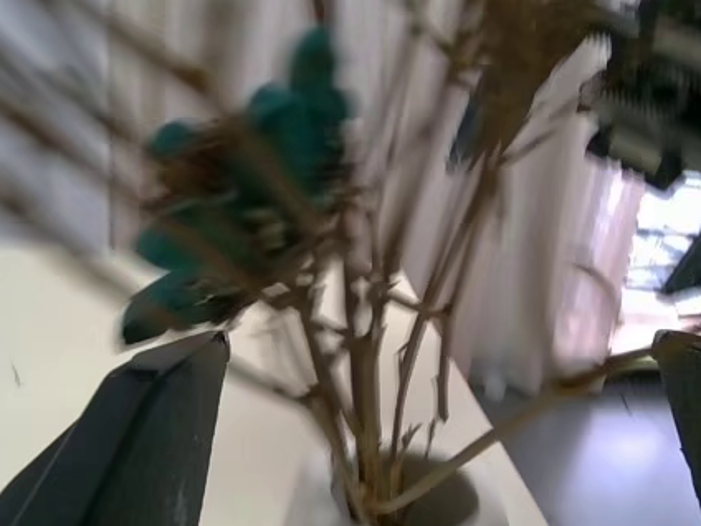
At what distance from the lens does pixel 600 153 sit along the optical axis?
0.742 ft

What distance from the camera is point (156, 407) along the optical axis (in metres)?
0.075

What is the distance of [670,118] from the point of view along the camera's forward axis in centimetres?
20.3

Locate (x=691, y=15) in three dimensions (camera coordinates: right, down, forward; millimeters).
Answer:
(99, -72, 188)

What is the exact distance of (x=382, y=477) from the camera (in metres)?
0.184

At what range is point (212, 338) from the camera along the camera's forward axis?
9.7cm

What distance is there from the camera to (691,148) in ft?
0.666

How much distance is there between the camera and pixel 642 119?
20.9 cm

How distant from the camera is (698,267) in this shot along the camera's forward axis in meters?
0.161

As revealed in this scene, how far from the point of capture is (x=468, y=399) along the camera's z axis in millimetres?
424
